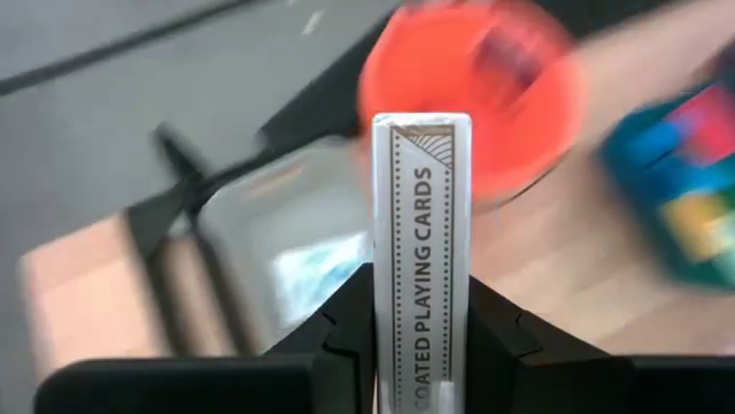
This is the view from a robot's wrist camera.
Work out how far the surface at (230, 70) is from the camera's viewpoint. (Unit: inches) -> Looks like 57.1 in.
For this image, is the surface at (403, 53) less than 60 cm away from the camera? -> yes
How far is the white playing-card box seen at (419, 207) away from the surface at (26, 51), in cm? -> It comes to 206.5 cm.
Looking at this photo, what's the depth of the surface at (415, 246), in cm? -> It's about 7.3 cm away.
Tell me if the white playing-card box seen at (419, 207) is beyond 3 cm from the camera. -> yes
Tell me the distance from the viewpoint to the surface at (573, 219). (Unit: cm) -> About 40.3 cm.
